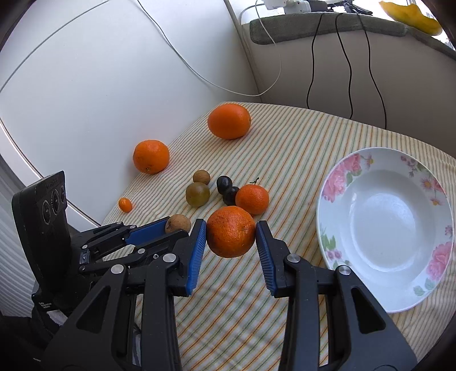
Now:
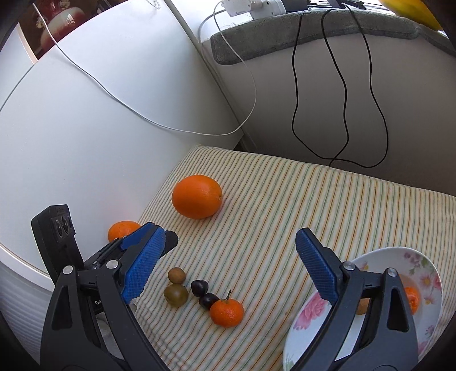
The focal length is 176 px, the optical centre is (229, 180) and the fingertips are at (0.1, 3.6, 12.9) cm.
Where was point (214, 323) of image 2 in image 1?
[243, 205]
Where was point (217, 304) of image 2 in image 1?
[244, 187]
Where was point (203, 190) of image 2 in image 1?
[237, 113]
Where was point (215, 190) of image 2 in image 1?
[247, 115]
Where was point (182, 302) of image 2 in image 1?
[204, 201]
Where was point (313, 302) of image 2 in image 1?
[334, 176]
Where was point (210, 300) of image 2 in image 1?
[235, 190]
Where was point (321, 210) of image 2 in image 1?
[330, 135]
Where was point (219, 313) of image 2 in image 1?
[247, 192]
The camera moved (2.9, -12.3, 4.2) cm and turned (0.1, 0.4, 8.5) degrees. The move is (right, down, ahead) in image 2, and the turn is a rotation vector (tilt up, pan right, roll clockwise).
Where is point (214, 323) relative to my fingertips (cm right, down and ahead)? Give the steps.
Same point in image 1: (243, 205)
Lens distortion: too large to triangulate
Estimated depth: about 13.9 cm
Right of the camera: about -1.6 cm
Down from the camera: about 15.0 cm
From the fingertips = (right, down, depth) - fingertips = (-1.6, 15.0, 13.9) - (0.1, 3.6, 12.9) = (-1.7, 11.4, 1.0) cm
Between the fingers? no
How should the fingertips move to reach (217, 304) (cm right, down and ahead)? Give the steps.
Same point in image 1: (244, 187)
Lens distortion: too large to triangulate
Estimated depth: about 14.6 cm
Right of the camera: about -1.3 cm
Down from the camera: about 12.6 cm
From the fingertips = (right, down, depth) - fingertips = (-1.3, 12.6, 14.6) - (0.1, 3.6, 12.9) = (-1.4, 9.0, 1.7) cm
Between the fingers? no
